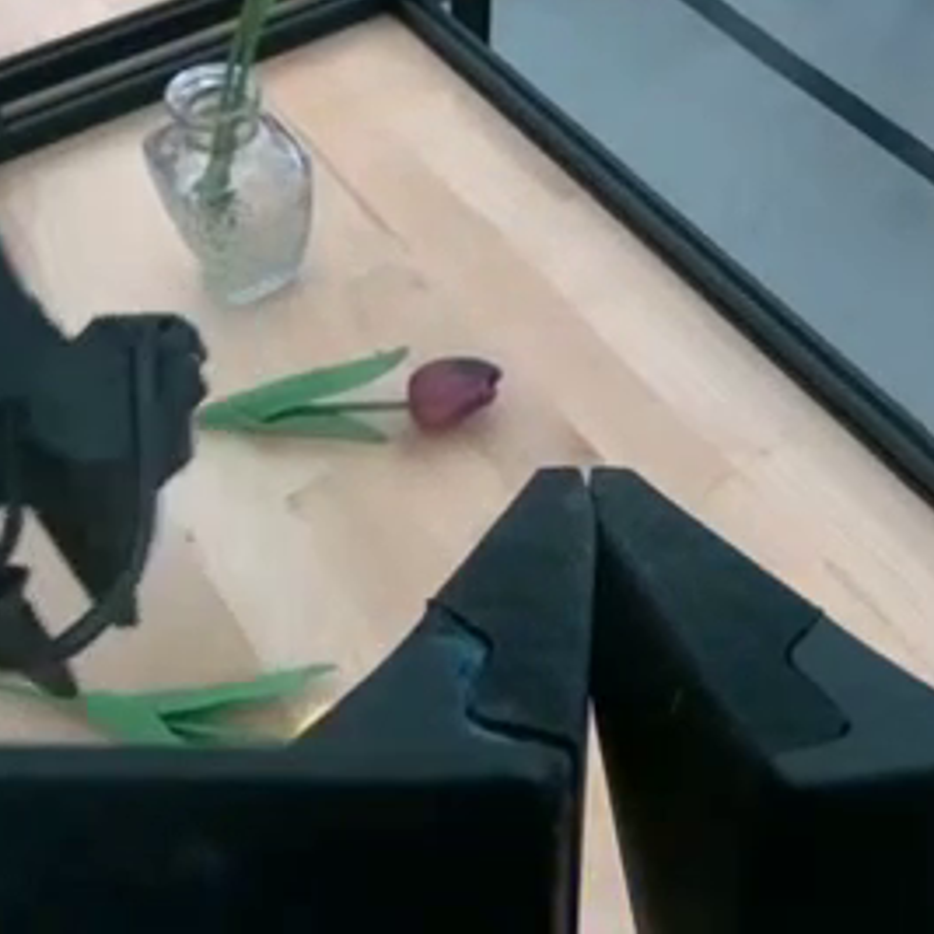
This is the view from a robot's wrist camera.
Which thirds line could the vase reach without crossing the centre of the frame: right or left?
left

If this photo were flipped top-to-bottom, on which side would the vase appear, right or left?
left

